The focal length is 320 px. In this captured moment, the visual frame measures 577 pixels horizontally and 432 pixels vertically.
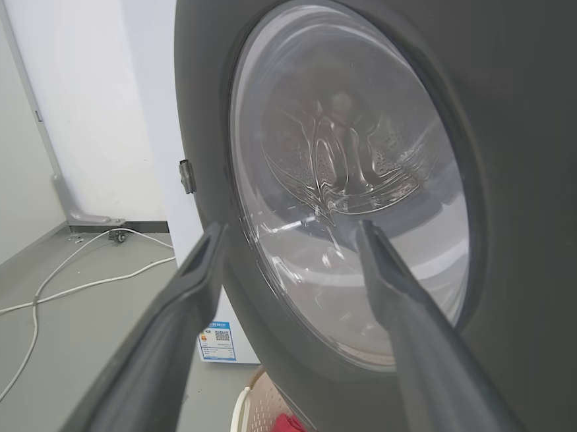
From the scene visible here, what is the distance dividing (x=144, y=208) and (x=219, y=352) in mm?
749

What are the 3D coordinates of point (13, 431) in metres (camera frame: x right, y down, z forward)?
(-0.524, 0.412, 0.606)

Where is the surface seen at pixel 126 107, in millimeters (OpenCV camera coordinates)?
(-525, -351, 1052)

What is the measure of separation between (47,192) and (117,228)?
0.26 m

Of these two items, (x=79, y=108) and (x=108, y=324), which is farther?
(x=79, y=108)

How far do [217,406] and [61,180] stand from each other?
1.02 meters

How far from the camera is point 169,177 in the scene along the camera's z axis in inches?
19.33

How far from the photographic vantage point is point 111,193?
1204 millimetres

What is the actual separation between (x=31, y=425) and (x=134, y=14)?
754mm

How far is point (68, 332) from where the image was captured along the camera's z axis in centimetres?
83.6

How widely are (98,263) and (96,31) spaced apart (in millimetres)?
733

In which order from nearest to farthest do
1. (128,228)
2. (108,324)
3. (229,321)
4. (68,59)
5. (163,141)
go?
(163,141) < (229,321) < (108,324) < (68,59) < (128,228)

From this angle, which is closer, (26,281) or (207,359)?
(207,359)

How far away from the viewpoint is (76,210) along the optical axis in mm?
1247

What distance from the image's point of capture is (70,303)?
933 mm

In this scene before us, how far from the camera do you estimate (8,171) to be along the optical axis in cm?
100.7

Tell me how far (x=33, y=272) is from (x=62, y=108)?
553mm

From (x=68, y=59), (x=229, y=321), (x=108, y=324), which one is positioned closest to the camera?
(x=229, y=321)

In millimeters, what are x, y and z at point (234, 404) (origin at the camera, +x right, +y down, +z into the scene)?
(-104, 362, 623)

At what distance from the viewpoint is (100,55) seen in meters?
0.98

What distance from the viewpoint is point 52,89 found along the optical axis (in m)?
1.05

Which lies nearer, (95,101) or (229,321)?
(229,321)

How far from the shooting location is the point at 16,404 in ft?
2.16
